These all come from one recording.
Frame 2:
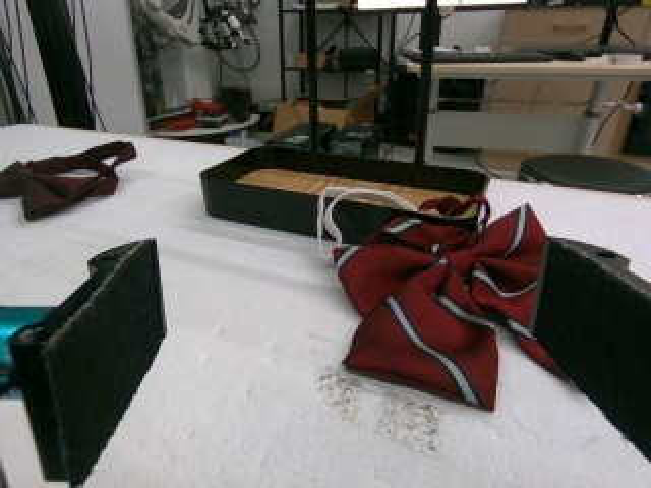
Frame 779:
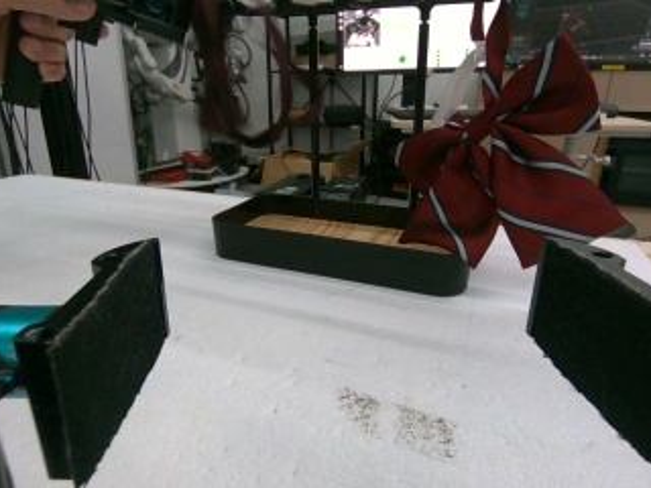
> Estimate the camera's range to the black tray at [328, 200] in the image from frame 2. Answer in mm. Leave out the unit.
281
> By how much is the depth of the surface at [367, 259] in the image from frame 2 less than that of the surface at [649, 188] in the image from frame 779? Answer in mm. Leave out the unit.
1996
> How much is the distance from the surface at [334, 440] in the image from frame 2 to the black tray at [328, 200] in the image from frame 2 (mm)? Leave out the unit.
158
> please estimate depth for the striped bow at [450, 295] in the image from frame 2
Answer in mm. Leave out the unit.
226
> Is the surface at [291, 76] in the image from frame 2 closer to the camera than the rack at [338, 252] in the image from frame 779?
no
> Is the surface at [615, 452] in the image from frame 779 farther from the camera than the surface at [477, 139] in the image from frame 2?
no
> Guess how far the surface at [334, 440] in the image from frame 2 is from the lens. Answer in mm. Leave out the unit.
157
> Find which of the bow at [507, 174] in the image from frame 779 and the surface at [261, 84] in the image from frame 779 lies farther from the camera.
surface at [261, 84] in the image from frame 779
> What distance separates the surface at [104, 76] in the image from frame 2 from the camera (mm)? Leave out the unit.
2166
